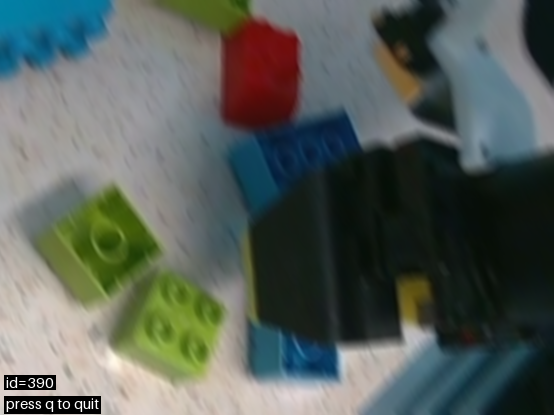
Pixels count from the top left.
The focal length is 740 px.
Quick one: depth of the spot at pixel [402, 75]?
around 26.7cm
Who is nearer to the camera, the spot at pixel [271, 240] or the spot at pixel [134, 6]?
the spot at pixel [271, 240]
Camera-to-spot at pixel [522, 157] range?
around 23.9cm
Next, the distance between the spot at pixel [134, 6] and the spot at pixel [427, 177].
around 17.0cm
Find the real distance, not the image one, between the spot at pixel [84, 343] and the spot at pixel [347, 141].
around 16.0cm
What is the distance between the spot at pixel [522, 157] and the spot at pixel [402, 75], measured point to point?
around 5.4cm
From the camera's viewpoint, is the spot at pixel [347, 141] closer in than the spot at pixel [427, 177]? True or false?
false
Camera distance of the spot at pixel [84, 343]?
around 27.0cm
